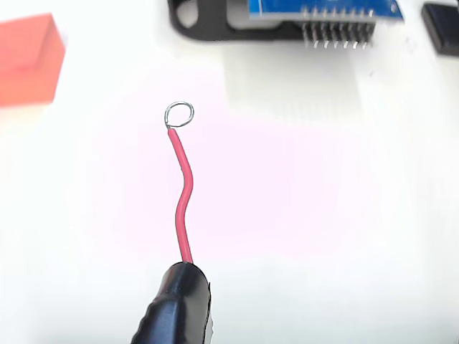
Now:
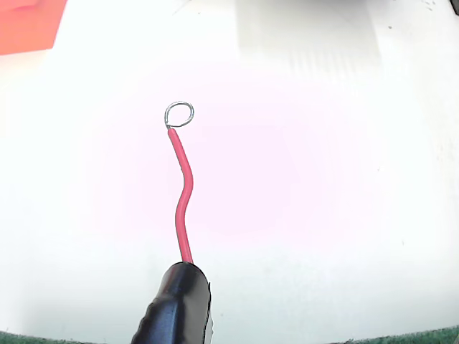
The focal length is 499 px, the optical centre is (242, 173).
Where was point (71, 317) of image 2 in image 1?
out of view
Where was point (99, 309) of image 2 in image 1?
out of view
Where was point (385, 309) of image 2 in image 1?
out of view
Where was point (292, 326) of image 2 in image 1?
out of view
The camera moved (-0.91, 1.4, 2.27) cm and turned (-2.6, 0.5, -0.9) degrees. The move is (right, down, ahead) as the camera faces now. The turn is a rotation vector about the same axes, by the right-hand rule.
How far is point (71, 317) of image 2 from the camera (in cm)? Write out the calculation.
In image 1: out of view, so can't triangulate
Depth by eye ≈ 21.0 cm
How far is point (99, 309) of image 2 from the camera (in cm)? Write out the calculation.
In image 1: out of view, so can't triangulate
Depth by eye ≈ 21.2 cm
